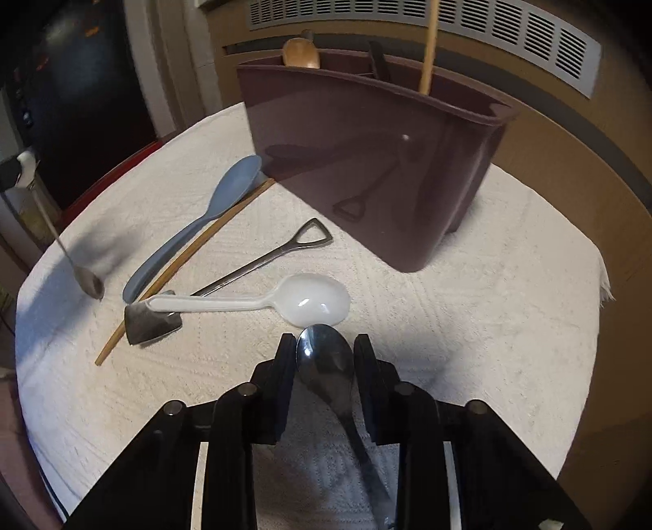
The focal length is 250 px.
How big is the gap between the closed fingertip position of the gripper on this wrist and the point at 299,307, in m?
0.03

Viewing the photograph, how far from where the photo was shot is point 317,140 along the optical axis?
0.13 meters

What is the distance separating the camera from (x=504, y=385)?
0.11 meters

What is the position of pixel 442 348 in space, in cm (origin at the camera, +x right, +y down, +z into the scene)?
(6.5, 4.0, 12.3)

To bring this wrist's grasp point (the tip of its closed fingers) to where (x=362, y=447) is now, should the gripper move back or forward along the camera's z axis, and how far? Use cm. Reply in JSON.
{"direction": "back", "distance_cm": 3.1}

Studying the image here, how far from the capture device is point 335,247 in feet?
0.54

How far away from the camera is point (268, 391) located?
79 mm

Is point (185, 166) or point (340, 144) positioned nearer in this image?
point (340, 144)

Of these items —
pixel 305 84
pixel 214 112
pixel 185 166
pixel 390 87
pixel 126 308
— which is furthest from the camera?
pixel 214 112

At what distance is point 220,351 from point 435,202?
0.439ft

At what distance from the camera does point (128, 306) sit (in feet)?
0.43

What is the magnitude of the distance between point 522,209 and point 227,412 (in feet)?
0.93

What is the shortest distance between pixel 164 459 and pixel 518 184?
35.8cm

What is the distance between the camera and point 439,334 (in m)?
0.13

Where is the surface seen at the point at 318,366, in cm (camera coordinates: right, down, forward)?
(-0.3, 4.1, 11.0)

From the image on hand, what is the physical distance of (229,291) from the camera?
147 mm

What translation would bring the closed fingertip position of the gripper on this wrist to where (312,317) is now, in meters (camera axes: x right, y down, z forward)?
(-0.008, -0.015, 0.004)

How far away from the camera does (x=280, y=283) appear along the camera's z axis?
0.14 metres

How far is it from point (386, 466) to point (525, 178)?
12.77 inches

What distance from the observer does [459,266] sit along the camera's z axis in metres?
0.15

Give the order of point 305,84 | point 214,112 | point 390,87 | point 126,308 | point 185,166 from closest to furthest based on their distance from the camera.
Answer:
point 390,87 < point 305,84 < point 126,308 < point 185,166 < point 214,112

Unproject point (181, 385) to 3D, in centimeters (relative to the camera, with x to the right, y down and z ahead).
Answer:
(-8.0, 6.1, 11.4)

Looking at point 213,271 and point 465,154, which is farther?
point 213,271

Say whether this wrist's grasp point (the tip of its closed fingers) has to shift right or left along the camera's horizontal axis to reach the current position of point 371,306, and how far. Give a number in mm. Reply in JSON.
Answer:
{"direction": "right", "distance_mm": 25}

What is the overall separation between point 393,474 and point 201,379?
0.11m

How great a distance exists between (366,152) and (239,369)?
5.02 inches
